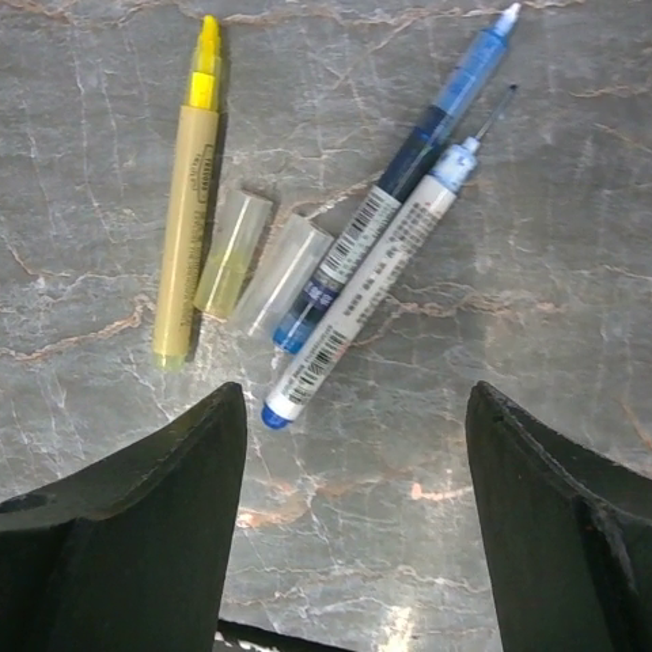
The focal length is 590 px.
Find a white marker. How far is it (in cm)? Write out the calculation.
Pixel: (435, 193)
Edge pixels: (267, 426), (513, 85)
Apparent size = √((513 − 267)² + (426 − 85)²) = 420 px
Real size ≈ 12.7 cm
Distance from the camera = focal length × real size ÷ apparent size = 590 × 12.7 ÷ 420 = 17.8 cm
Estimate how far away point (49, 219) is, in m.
0.186
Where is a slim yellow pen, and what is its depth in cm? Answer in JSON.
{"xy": [194, 146], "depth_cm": 16.9}
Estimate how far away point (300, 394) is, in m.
0.183
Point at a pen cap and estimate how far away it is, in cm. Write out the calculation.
Pixel: (299, 247)
Edge pixels: (243, 331), (313, 226)
Apparent size = √((313 − 243)² + (331 − 226)²) = 126 px
Real size ≈ 3.9 cm
Distance from the camera = focal length × real size ÷ apparent size = 590 × 3.9 ÷ 126 = 18.3 cm
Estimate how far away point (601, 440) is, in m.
0.194
